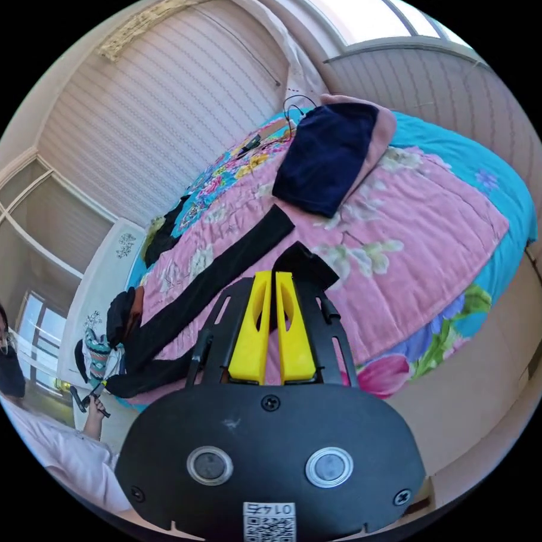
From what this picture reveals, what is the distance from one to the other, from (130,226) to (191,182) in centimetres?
102.1

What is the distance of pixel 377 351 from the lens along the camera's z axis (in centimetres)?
20.6

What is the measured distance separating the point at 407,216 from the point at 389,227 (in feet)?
0.155

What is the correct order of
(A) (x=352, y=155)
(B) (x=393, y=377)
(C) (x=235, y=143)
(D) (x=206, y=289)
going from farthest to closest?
1. (C) (x=235, y=143)
2. (D) (x=206, y=289)
3. (A) (x=352, y=155)
4. (B) (x=393, y=377)

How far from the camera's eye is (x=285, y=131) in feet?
2.670

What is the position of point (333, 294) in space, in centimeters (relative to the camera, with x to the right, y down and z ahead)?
(10.8, 4.0, 27.6)

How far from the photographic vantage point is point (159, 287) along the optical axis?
2.471 ft

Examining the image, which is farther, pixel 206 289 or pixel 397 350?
pixel 206 289

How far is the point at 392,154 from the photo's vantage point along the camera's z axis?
327 millimetres

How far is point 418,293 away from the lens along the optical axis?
191mm

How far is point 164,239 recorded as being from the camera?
3.719 feet

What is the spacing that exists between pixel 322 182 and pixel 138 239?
2285 millimetres

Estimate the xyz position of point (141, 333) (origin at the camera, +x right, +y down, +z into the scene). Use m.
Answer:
(-0.645, 0.308, 0.649)

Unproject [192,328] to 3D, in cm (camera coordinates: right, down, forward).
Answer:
(-24.3, 17.9, 47.0)

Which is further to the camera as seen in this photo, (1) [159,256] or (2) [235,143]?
(2) [235,143]

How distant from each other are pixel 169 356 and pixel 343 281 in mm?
589

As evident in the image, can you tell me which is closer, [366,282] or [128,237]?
[366,282]

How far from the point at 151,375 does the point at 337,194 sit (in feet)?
2.786

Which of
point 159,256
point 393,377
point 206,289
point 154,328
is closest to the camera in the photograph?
point 393,377

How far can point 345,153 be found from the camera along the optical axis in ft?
1.085

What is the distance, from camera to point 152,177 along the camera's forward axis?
149.2cm

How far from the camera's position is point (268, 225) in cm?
44.0

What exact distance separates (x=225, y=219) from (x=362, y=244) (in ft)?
1.711
